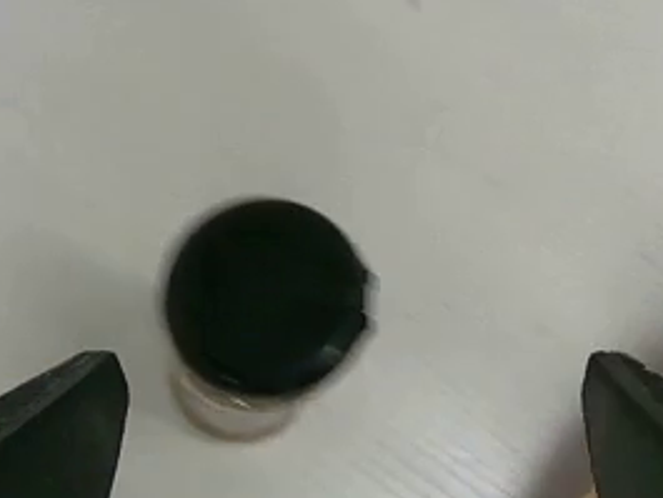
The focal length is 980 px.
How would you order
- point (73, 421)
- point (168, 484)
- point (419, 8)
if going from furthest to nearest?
point (419, 8), point (168, 484), point (73, 421)

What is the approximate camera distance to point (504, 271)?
1.024 ft

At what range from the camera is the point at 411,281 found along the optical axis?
306mm

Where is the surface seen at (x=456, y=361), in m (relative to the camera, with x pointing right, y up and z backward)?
(0.039, -0.035, -0.301)

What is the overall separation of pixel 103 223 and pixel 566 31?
0.17m

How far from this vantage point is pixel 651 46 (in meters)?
0.35

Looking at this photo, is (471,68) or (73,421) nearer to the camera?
(73,421)

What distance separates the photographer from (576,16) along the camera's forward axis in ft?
1.13

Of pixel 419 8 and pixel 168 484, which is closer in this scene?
pixel 168 484

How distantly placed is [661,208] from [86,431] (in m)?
0.24

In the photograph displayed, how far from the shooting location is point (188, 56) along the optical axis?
1.038 ft

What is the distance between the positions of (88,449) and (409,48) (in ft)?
0.73

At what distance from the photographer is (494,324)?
1.005ft

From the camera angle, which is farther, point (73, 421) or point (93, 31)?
point (93, 31)

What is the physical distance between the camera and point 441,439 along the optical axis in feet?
0.96

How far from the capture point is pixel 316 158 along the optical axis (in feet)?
1.03

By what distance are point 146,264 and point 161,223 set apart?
13 millimetres

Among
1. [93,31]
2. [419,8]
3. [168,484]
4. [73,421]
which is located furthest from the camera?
[419,8]

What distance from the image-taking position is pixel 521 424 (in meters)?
0.30

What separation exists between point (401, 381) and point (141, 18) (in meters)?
0.14

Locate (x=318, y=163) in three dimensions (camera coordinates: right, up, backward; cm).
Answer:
(-0.4, 2.7, -31.3)

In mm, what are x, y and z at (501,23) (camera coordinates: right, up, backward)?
(60, 78, -339)

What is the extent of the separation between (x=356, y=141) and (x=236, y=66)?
0.150 feet
